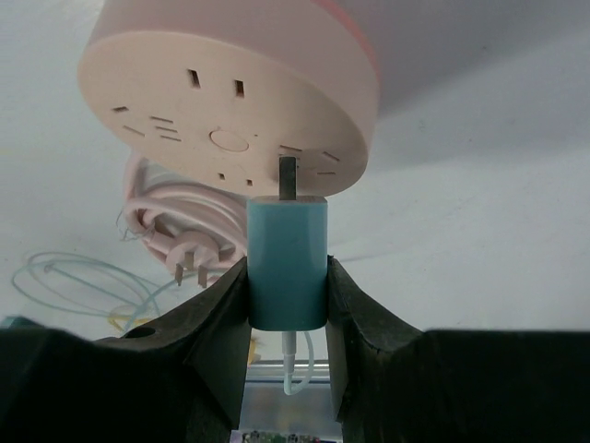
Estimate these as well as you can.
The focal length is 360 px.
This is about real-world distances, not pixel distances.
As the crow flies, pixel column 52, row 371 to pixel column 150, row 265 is 30 cm.
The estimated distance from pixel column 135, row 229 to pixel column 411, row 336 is 22 cm.
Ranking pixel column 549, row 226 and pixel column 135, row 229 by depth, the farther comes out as pixel column 135, row 229.
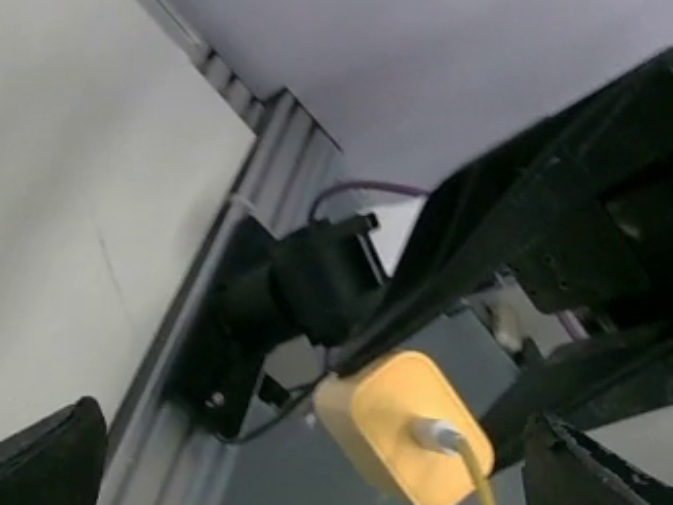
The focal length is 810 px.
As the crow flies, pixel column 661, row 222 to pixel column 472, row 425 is 8 cm.
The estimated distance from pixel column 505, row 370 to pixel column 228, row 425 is 51 cm.
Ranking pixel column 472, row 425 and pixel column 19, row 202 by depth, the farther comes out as pixel column 19, row 202.
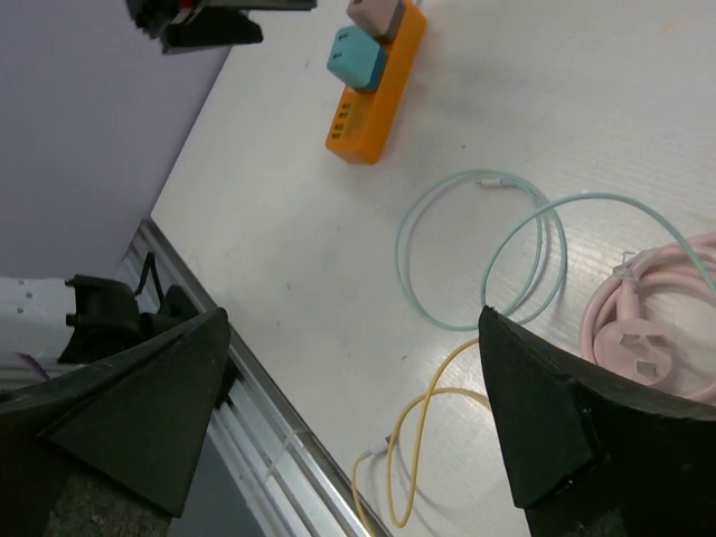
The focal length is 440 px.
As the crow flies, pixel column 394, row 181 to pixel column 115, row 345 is 32 cm.
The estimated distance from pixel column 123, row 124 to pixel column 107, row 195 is 11 cm.
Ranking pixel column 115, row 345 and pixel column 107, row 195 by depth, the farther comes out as pixel column 107, row 195.
